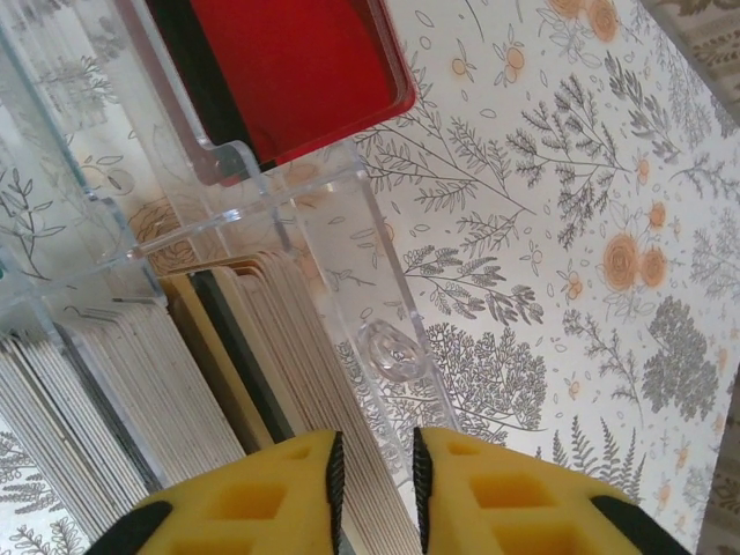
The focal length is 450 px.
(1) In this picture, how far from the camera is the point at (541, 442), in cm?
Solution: 28.0
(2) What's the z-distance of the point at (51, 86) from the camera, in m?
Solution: 0.148
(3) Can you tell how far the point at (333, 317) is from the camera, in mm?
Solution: 204
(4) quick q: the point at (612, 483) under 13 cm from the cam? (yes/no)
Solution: no
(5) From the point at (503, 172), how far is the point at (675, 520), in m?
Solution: 0.335
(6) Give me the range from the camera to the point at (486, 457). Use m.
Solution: 0.075
